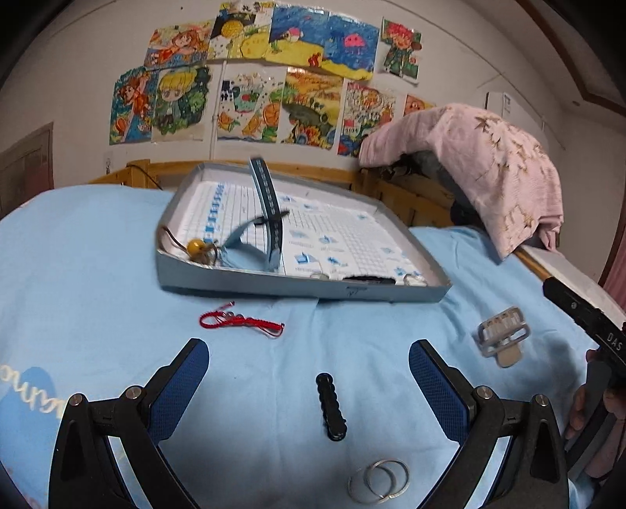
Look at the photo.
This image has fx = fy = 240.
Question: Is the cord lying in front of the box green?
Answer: No, it's red.

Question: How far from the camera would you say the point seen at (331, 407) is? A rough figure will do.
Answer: Approximately 0.15 metres.

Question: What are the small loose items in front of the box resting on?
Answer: They are resting on a light blue bedspread.

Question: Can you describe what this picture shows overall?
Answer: A gripper with two dark jaws reaches over some bedding, where a shallow box and several small items lie, including a red cord and two metal rings. A pink floral cloth is draped over something on the right, and part of another device is held by a hand at the right edge. Colourful children's-style pictures cover part of the wall behind.

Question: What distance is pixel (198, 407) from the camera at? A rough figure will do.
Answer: 0.13 metres, roughly.

